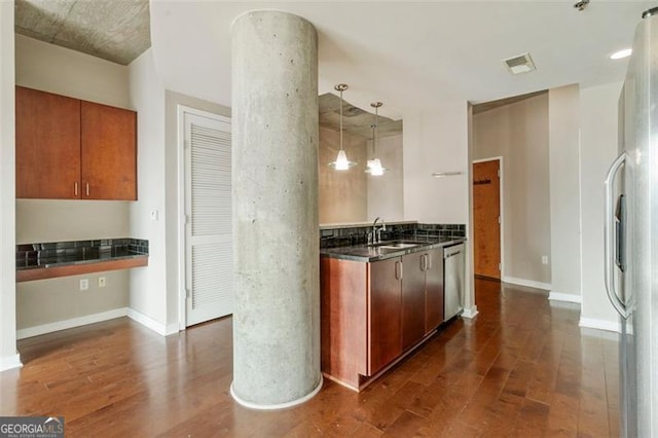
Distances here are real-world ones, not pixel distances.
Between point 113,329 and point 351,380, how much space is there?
107 inches

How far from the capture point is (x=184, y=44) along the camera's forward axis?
2.35m

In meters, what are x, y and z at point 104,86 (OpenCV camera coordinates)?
(-2.57, -1.51, 3.62)

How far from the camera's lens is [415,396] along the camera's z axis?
6.84 ft

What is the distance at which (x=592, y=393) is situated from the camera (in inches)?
82.4

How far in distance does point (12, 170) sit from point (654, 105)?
3857 millimetres

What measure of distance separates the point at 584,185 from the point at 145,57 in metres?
4.92

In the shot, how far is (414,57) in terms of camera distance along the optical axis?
2.55 m

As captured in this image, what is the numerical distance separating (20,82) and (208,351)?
10.4ft

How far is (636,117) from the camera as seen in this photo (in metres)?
1.04

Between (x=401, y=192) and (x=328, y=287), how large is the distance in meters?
4.43

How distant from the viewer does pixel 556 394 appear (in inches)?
82.0

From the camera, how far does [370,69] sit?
9.04 ft

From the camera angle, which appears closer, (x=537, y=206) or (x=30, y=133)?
(x=30, y=133)

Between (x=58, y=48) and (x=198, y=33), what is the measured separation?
7.47 ft

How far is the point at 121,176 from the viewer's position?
352cm

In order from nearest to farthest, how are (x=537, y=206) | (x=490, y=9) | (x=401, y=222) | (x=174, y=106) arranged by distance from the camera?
1. (x=490, y=9)
2. (x=174, y=106)
3. (x=401, y=222)
4. (x=537, y=206)

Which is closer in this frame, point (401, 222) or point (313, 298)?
point (313, 298)

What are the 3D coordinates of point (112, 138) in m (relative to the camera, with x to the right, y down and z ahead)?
(-2.36, -0.88, 3.46)

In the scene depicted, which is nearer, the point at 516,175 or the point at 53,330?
the point at 53,330

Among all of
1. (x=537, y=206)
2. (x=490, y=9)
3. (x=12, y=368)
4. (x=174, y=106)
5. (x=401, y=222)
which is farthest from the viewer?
(x=537, y=206)

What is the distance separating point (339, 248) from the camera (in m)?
2.81

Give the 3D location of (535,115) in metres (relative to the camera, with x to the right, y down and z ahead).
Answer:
(3.15, -1.58, 4.84)
